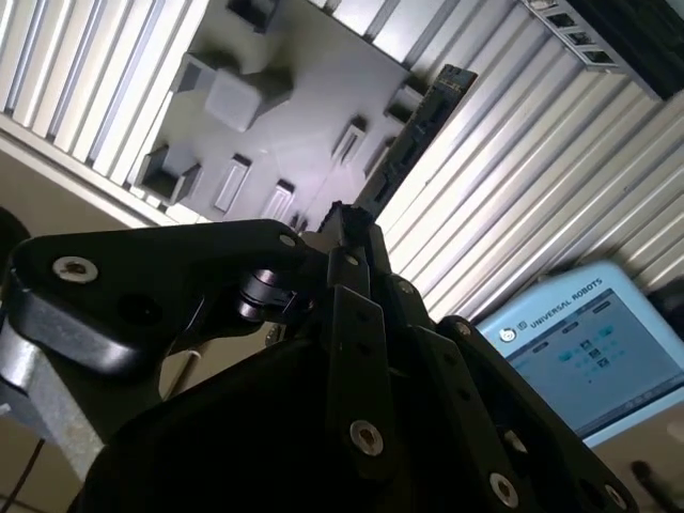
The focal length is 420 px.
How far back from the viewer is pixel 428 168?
39.5 centimetres

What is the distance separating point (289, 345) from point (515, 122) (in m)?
0.36

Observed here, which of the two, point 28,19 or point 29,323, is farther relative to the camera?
point 28,19

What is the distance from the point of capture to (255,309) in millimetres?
107

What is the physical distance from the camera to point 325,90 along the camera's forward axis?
14.36 inches

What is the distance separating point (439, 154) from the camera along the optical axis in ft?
1.28

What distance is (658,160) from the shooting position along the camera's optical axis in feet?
1.25

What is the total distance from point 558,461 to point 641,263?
0.44 metres

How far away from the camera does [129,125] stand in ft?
1.29

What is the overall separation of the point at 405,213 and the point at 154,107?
0.25 meters

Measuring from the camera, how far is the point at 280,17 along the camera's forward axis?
34.2 centimetres

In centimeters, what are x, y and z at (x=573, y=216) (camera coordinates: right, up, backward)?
(22.6, 3.8, -40.8)

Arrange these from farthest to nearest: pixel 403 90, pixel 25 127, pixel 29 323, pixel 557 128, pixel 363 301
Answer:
1. pixel 25 127
2. pixel 557 128
3. pixel 403 90
4. pixel 363 301
5. pixel 29 323

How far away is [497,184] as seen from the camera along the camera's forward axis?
1.311ft

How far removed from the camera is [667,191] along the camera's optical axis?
39.3 cm

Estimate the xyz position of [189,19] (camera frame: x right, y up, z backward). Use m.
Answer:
(-0.127, 0.198, -0.351)

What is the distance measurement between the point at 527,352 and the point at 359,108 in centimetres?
30.1

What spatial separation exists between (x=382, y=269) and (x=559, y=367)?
0.40m

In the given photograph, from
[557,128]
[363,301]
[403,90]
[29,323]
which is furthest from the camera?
[557,128]

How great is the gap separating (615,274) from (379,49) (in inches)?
11.75

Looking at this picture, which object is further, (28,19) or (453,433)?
(28,19)

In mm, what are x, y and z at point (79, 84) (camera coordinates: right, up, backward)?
(-237, 155, -379)

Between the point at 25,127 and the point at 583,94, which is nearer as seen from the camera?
the point at 583,94
